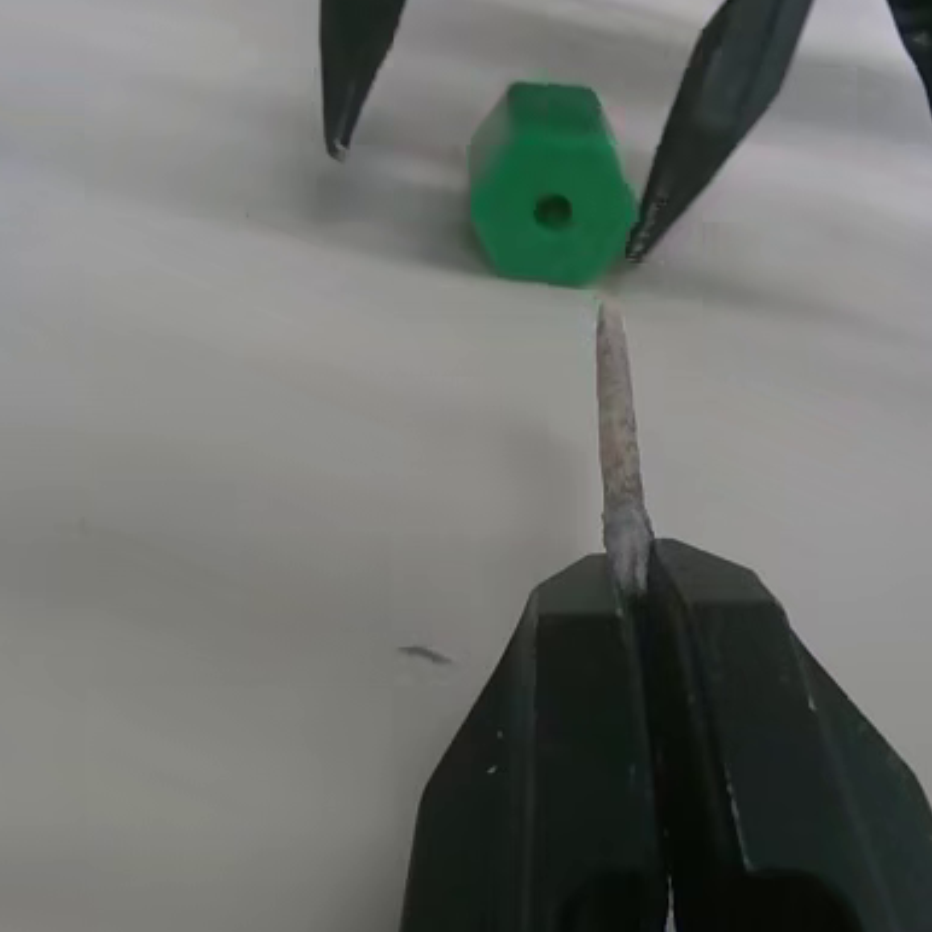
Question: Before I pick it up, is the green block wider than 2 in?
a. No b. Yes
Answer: a. No

